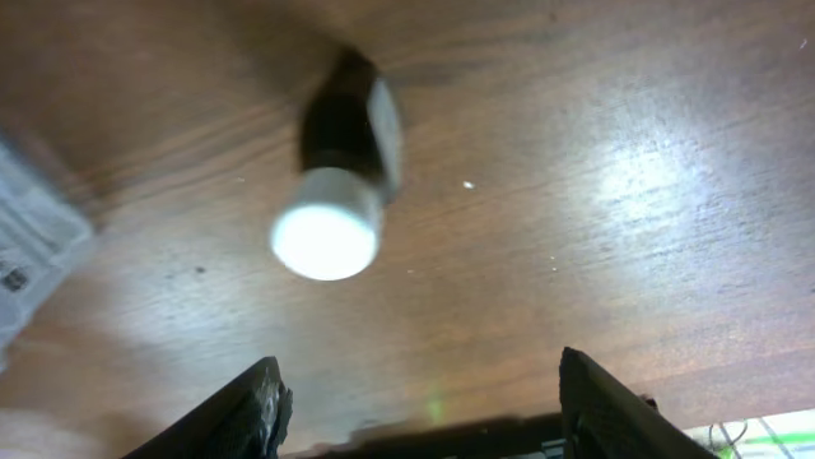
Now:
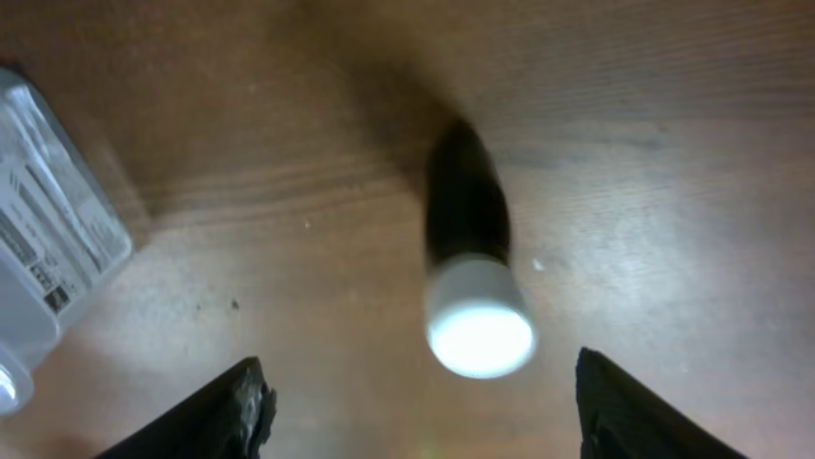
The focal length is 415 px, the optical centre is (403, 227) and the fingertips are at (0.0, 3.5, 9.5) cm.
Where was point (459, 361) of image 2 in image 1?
[320, 271]
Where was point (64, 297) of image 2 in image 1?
[22, 279]
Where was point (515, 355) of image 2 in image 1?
[365, 258]
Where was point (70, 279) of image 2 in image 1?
[25, 262]
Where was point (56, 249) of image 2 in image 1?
[3, 235]
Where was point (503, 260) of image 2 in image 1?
[360, 169]
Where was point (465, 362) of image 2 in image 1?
[324, 269]
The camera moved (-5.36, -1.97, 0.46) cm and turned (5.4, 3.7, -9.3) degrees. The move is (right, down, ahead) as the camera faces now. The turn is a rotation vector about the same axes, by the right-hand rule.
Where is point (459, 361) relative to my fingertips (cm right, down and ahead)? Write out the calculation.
Same point in image 1: (320, 271)
Lens distortion: small
With the camera's turn undone = (320, 271) rotated by (-5.4, -3.7, 9.3) degrees = (281, 295)
Shift in x = 281 - 459 = -178 px
Pixels from centre = 281 - 403 = -122 px
Depth = (focal length * move right - pixels from centre * move ahead) / shift = (415 * (-5.36) - (-122) * 0.46) / (-178) = (-2224.4 - (-56.12)) / (-178) = -2168.28 / (-178) = 12.2 cm
Right of the camera = (x - centre x) * depth / focal length = (459 - 403) * 12.2 / 415 = 1.6 cm
Down from the camera = (y - centre y) * depth / focal length = (361 - 227) * 12.2 / 415 = 3.9 cm
Offset = (right, down, depth) - fingertips = (1.6, 3.9, 12.2) - (0.0, 3.5, 9.5) = (1.6, 0.4, 2.7) cm
Between the fingers? no
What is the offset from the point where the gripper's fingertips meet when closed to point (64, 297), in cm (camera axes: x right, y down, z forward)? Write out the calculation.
Same point in image 1: (22, 279)
Lens distortion: small
With the camera's turn undone = (22, 279) rotated by (-5.4, -3.7, 9.3) degrees = (-42, 254)
Shift in x = -42 - 64 = -106 px
Pixels from centre = -42 - 403 = -445 px
Depth = (focal length * move right - pixels from centre * move ahead) / shift = (415 * (-5.36) - (-445) * 0.46) / (-106) = (-2224.4 - (-204.7)) / (-106) = -2019.7 / (-106) = 19.1 cm
Right of the camera ~ -15.9 cm
Down from the camera ~ 3.3 cm
Offset = (right, down, depth) - fingertips = (-15.9, 3.3, 19.1) - (0.0, 3.5, 9.5) = (-15.9, -0.2, 9.6) cm
Between the fingers? no
